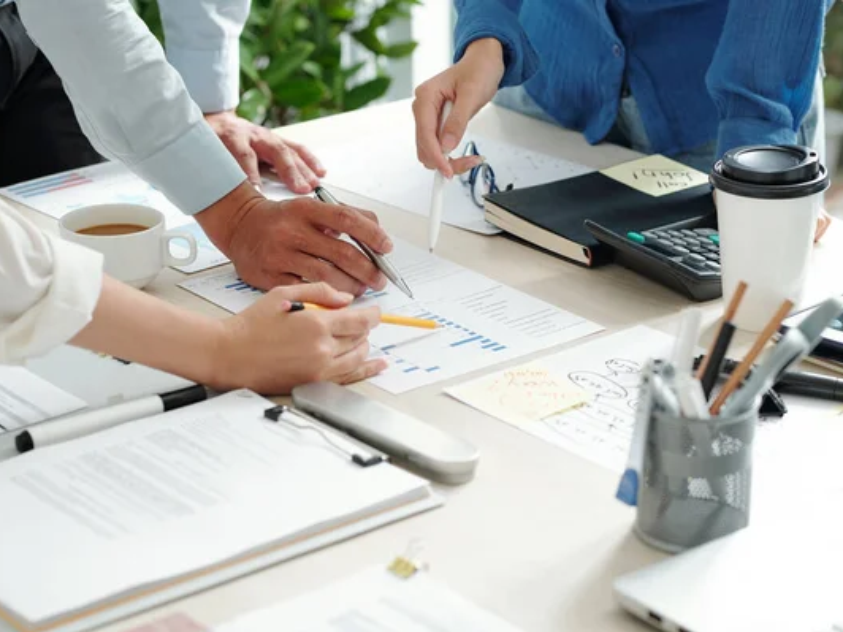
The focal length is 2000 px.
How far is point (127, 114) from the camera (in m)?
1.68
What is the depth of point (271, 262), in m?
1.61
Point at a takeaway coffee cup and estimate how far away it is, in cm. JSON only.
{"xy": [767, 225], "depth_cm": 148.0}
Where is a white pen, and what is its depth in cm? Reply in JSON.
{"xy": [105, 418], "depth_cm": 135.0}
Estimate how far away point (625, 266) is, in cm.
165.2
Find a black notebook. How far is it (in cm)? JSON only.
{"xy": [601, 206], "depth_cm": 172.1}
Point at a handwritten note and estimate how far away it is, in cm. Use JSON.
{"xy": [599, 390], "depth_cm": 142.7}
